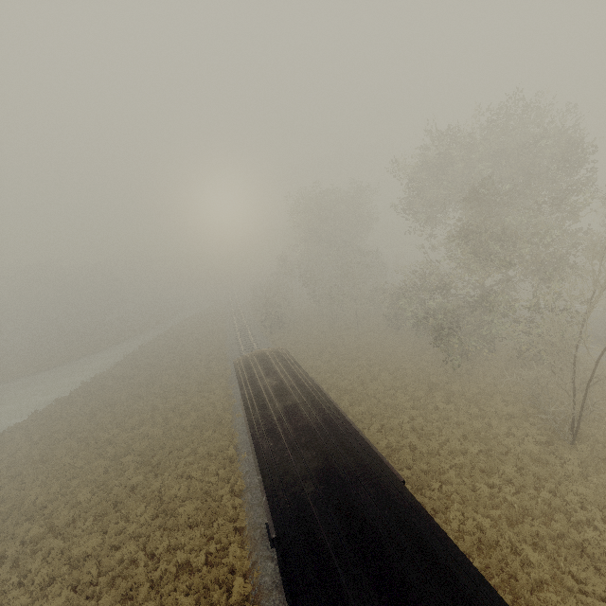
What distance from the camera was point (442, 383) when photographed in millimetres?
22297

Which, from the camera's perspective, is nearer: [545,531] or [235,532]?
[545,531]

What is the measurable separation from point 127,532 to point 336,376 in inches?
663

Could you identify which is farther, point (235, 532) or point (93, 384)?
point (93, 384)

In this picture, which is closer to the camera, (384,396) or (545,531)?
(545,531)

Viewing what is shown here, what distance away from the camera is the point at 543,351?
20.5m

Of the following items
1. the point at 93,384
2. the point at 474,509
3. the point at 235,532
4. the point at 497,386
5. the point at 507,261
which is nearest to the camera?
the point at 474,509

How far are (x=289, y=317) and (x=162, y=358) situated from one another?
19338mm

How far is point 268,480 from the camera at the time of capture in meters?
8.91

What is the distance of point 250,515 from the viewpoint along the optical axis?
1380cm

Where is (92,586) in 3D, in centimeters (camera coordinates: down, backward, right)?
(1136, -1213, -844)

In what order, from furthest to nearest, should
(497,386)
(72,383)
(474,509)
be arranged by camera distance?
1. (72,383)
2. (497,386)
3. (474,509)

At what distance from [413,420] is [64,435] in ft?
88.6

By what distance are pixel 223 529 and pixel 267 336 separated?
28576mm

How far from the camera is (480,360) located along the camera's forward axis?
24062 millimetres

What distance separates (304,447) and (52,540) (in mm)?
14558

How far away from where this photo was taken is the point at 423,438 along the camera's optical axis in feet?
56.1

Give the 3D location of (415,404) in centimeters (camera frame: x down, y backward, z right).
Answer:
(668, -1988, 736)

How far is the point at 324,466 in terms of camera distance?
8.78 m

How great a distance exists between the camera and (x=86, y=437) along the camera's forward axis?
23.2m

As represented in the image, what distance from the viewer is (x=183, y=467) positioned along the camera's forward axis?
60.6ft
